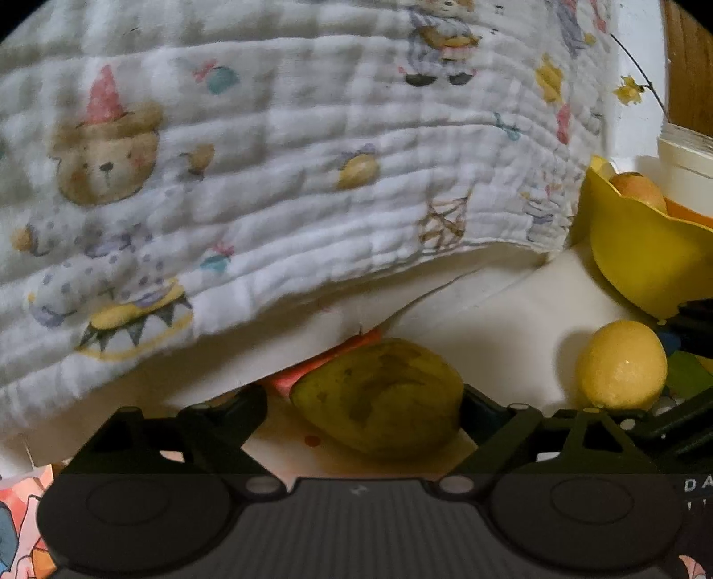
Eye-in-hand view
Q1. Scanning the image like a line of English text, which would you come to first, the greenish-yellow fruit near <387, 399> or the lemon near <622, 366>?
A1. the greenish-yellow fruit

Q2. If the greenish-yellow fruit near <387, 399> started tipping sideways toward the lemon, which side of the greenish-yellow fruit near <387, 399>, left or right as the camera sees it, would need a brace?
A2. right

